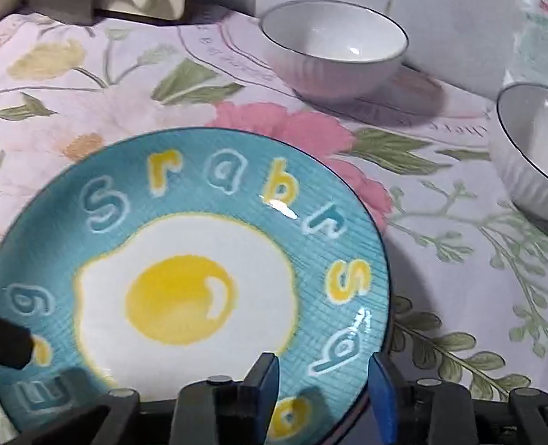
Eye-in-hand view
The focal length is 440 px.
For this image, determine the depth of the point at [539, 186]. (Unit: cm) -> 24 centimeters
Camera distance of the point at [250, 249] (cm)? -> 24 centimeters
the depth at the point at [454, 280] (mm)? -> 255 millimeters
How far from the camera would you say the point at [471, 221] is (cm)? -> 29 centimeters
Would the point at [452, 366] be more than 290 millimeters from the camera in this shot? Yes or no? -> no
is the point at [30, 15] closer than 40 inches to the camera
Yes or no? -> yes
